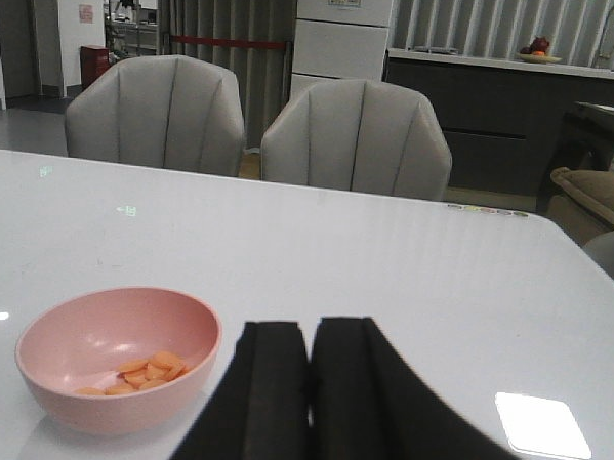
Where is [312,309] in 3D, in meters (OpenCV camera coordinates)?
(0.005, 0.083, 0.523)

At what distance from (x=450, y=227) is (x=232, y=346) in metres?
0.456

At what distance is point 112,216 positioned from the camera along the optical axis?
0.703 m

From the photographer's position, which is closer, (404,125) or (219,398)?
(219,398)

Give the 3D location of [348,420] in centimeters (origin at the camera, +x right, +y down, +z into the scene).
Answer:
(0.7, 3.2, 8.7)

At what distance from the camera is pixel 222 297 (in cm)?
52.7

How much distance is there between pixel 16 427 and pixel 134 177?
584 millimetres

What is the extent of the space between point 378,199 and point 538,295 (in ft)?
1.133

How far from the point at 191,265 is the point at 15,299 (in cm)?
17.9

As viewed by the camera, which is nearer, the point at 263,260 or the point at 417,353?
the point at 417,353

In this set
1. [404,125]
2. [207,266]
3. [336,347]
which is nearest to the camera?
[336,347]

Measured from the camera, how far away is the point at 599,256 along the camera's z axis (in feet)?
2.407

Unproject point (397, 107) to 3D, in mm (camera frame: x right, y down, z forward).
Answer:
(233, -319, 1306)

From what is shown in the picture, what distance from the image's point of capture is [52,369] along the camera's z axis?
35.7 cm

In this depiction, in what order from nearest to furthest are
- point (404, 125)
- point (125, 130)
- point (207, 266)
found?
1. point (207, 266)
2. point (404, 125)
3. point (125, 130)

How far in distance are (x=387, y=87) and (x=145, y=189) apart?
2.552ft

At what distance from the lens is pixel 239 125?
1.302 m

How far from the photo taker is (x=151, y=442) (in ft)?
1.124

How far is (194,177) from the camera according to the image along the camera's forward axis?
90.4 centimetres

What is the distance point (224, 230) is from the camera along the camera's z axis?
695 mm

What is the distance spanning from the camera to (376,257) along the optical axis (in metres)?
0.660

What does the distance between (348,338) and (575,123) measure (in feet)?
7.221

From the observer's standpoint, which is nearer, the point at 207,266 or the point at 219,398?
the point at 219,398
